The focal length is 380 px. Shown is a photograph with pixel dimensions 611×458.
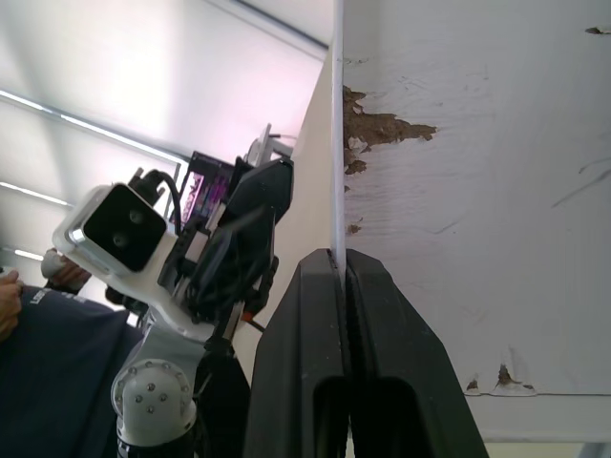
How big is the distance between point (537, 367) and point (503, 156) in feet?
0.216

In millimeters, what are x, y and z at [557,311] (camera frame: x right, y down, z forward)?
(73, 24, 106)

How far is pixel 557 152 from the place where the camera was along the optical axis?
4.90 inches

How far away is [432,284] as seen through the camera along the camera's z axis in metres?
0.110

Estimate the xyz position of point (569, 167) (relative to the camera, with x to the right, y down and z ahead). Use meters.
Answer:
(0.089, -0.020, 0.123)

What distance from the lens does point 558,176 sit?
0.122 m

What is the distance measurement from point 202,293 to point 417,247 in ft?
0.446

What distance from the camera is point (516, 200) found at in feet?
0.389

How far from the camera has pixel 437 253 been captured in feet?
0.371

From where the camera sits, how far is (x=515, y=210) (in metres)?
0.117

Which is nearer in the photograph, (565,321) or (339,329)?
(339,329)

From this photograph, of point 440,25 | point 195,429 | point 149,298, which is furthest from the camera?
point 195,429

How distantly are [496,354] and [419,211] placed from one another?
46 mm

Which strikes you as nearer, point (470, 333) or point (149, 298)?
point (470, 333)

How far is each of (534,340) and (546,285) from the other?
0.017 meters

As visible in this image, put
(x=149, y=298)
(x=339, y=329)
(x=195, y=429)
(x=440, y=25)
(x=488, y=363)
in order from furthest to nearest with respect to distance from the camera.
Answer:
(x=195, y=429) > (x=149, y=298) > (x=440, y=25) > (x=488, y=363) > (x=339, y=329)

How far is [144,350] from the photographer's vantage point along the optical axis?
0.266 metres

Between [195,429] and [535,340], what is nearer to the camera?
[535,340]

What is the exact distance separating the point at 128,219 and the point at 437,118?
0.168m

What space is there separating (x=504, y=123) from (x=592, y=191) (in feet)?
0.114

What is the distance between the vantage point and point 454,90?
0.433 ft

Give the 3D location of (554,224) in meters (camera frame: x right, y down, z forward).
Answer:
(0.079, -0.001, 0.116)

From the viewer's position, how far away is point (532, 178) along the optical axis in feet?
0.398
